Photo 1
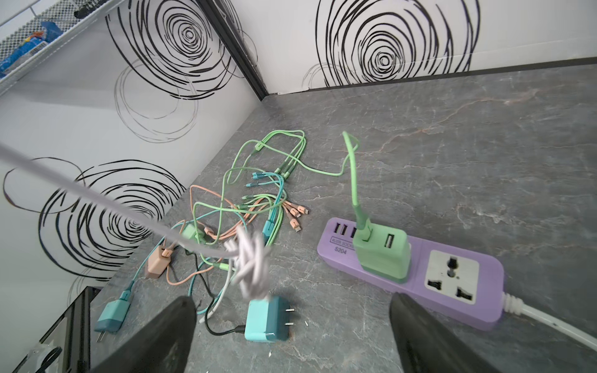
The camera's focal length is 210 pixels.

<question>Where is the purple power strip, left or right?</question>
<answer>right</answer>
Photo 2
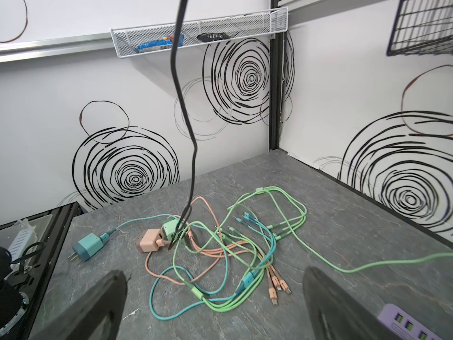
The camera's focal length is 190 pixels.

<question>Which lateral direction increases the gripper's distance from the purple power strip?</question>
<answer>left</answer>
